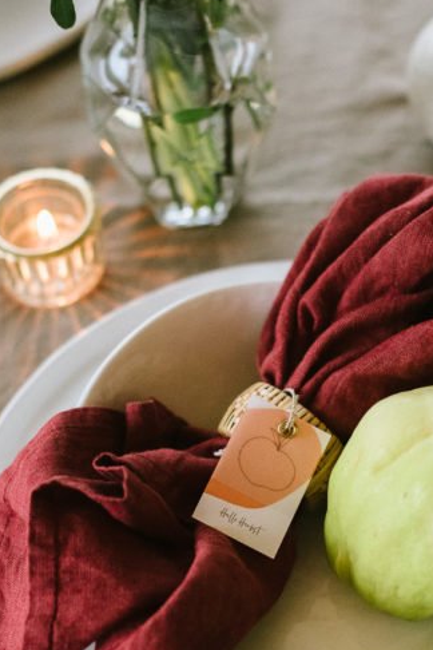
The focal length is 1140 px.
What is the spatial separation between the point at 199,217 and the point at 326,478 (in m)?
0.26

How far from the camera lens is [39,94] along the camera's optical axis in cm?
83

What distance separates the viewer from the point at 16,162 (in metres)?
0.80

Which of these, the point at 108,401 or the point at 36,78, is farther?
the point at 36,78

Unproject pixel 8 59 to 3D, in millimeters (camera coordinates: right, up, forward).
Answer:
(-148, 190, 826)

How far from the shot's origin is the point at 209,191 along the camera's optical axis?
0.74 metres

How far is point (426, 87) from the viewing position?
0.74 metres

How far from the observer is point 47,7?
0.85m

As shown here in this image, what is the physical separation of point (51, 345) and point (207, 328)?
15 centimetres

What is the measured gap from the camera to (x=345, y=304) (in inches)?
22.3

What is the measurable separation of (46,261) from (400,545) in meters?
0.31

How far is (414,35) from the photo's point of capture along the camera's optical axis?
841 mm

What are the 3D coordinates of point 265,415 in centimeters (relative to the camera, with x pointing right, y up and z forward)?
(2, -4, 55)

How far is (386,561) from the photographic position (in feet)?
1.60

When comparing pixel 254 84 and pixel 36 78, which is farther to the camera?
pixel 36 78

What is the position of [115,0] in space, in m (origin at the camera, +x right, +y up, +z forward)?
(-0.06, 0.18, 0.66)

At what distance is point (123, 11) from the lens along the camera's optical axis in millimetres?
655

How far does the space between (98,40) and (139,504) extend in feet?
1.01

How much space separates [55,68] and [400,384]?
1.41ft

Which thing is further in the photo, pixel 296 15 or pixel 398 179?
pixel 296 15

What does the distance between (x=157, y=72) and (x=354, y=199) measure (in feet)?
0.48

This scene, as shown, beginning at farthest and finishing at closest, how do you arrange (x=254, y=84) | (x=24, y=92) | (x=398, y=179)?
(x=24, y=92)
(x=254, y=84)
(x=398, y=179)

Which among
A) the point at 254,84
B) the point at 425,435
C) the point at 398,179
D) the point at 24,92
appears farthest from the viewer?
the point at 24,92
